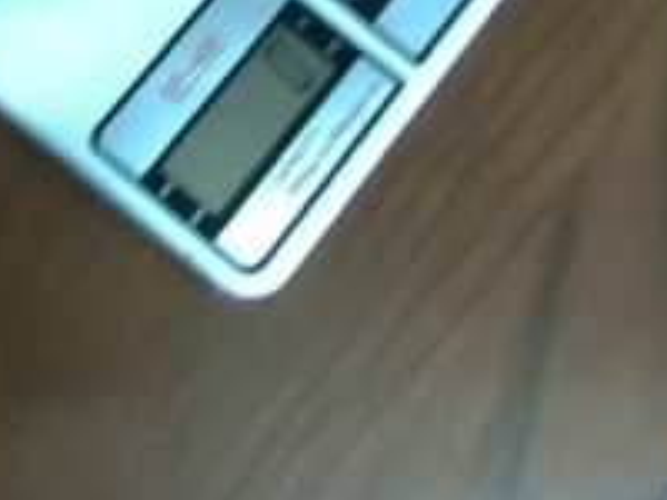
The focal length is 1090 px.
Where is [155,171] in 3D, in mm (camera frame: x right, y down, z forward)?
(-46, -20, 272)

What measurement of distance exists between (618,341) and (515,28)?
9.1 cm

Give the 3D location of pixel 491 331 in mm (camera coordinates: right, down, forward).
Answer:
(40, 21, 299)

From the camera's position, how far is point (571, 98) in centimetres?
31.5

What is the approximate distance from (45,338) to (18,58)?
73mm

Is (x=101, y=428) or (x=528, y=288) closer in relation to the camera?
(x=101, y=428)

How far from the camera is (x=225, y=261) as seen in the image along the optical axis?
27.4cm

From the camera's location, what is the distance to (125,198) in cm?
27.0

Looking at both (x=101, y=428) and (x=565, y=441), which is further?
(x=565, y=441)

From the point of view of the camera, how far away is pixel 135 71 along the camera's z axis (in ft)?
0.895

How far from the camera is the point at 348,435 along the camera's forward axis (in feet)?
0.945

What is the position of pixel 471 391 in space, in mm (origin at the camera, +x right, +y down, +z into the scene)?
(34, 36, 296)

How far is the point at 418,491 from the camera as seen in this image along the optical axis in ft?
0.949

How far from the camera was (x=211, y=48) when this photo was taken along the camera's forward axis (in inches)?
10.95

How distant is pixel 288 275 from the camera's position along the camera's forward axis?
29.2 cm

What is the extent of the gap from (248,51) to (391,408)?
100mm

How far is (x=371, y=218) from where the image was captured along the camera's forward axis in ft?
0.981

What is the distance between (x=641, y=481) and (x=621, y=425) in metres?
0.015

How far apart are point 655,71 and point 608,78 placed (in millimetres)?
14

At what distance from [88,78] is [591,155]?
0.141 meters
